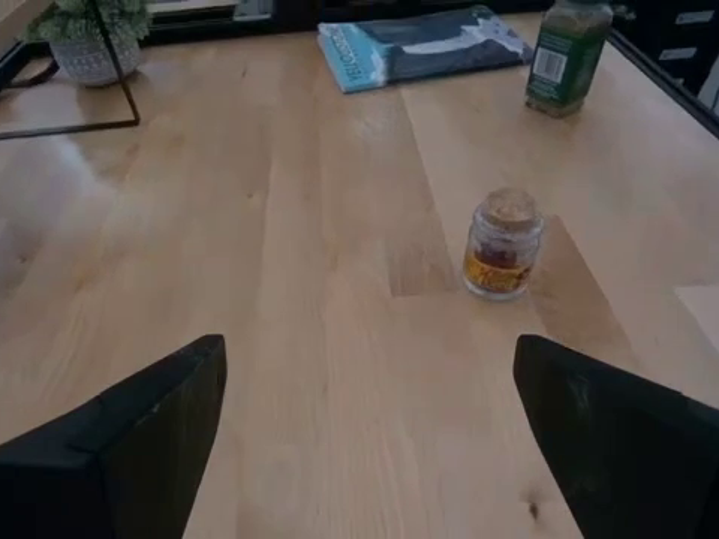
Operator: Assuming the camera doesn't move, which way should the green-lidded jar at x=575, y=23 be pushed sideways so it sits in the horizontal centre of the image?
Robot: Left.
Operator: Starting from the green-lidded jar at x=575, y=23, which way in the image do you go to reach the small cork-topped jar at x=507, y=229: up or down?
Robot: Down.
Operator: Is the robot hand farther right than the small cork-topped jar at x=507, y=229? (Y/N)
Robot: N.
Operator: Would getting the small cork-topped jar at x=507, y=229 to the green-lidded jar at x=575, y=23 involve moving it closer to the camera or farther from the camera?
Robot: Farther.
